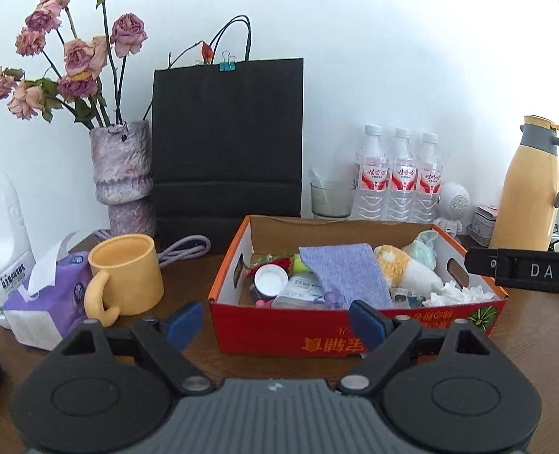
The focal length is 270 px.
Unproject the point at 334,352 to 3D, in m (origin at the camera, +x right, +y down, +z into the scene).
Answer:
(0.056, 0.127, 0.252)

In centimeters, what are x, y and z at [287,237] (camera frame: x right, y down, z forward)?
(1.2, 1.7, 43.3)

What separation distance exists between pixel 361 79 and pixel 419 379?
54.2cm

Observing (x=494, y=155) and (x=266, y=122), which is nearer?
(x=266, y=122)

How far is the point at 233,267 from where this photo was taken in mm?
323

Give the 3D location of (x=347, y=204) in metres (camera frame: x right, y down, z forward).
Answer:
(0.125, -0.042, 0.490)

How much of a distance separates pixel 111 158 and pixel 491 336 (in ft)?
2.16

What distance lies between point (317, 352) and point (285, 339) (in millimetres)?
39

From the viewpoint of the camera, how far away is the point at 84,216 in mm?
573

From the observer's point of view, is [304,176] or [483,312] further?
[304,176]

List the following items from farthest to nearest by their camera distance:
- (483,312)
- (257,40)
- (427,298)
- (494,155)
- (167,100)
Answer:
(494,155)
(257,40)
(167,100)
(427,298)
(483,312)

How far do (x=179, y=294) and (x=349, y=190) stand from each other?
34.1cm

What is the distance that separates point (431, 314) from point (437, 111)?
0.46 m

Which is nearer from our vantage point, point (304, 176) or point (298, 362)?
point (298, 362)

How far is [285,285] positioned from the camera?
324 millimetres

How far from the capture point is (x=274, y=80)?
14.71 inches

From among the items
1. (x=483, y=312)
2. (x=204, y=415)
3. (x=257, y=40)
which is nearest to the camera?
(x=204, y=415)

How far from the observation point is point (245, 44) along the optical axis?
0.44 m

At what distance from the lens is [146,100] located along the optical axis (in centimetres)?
47.6

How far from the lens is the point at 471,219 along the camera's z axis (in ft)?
1.85

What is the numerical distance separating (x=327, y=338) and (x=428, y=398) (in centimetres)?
20.6

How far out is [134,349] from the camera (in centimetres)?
8.0

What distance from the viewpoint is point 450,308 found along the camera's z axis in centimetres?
22.2
